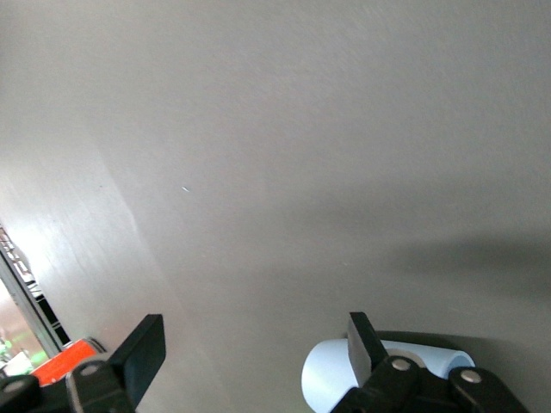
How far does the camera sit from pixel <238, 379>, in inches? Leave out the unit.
16.9
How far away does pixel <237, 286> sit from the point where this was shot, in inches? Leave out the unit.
13.6
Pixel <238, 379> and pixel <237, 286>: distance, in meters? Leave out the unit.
0.163
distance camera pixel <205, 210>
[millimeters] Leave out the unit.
329
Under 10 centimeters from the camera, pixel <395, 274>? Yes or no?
No
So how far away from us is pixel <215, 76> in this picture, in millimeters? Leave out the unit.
255
